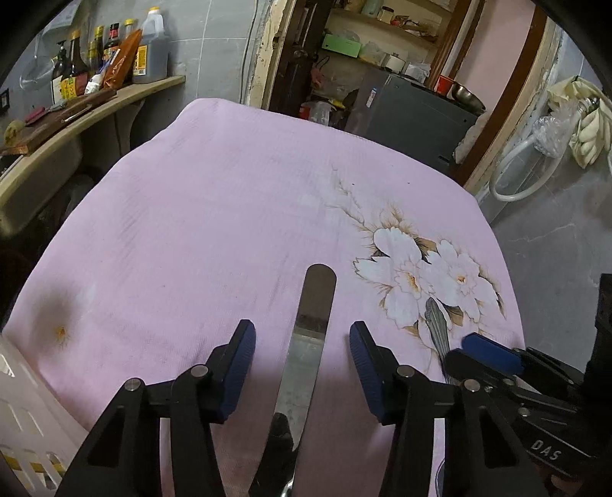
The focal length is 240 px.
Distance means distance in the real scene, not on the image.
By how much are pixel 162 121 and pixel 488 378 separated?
90.2cm

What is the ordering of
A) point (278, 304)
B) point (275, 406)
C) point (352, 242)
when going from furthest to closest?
point (352, 242) > point (278, 304) > point (275, 406)

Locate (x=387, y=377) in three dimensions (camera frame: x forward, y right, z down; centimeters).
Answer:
(7.5, 3.1, 4.0)

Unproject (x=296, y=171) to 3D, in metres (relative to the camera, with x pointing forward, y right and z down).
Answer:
(0.222, -0.006, -0.095)

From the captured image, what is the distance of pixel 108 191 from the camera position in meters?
0.150

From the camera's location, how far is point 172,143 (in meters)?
0.202

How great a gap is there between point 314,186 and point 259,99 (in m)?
0.506

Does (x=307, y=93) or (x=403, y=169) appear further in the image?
(x=307, y=93)

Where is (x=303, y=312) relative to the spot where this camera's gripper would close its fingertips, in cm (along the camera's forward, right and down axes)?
(0.8, 0.1, -0.8)

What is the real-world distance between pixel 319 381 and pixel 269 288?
0.063 meters

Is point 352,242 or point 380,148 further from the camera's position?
point 380,148

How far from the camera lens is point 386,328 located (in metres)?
0.143

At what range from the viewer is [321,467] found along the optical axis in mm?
84

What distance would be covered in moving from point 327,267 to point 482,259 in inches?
8.20

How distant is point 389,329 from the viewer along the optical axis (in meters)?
0.143

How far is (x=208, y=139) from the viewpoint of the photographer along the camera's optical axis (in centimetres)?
21.8

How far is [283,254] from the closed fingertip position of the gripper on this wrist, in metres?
0.053

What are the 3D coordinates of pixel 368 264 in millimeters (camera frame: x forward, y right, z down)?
(174, 51, -1)

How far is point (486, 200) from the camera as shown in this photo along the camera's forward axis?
56.0cm

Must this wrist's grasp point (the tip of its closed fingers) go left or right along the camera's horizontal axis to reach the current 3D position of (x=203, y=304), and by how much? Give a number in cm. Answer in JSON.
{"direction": "left", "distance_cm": 5.6}

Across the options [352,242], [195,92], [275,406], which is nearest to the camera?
[275,406]

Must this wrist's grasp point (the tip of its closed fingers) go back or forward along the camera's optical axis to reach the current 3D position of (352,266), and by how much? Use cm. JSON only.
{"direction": "forward", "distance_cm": 3.9}

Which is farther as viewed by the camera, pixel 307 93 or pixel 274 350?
pixel 307 93

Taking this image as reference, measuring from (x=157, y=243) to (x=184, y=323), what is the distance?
0.205ft

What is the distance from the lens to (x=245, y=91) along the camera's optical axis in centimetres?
49.4

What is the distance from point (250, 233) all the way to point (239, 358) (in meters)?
0.095

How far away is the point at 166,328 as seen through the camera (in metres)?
0.111
